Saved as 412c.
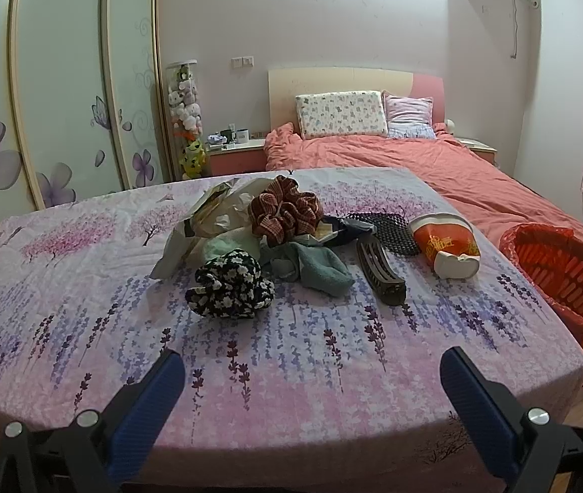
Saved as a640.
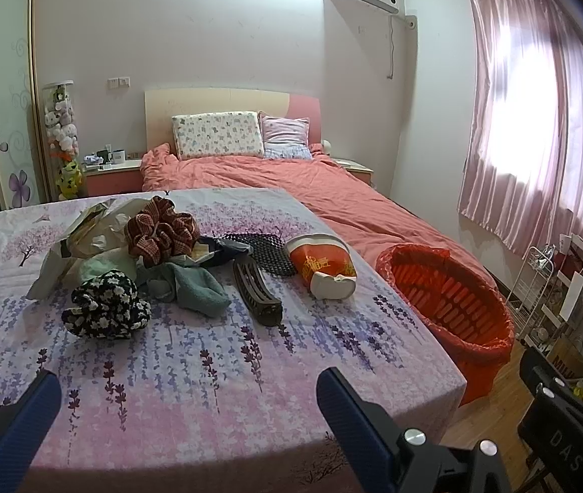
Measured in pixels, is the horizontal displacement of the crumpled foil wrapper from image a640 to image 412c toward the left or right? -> right
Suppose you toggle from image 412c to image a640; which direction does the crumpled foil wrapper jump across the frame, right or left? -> left
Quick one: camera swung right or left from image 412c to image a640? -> right
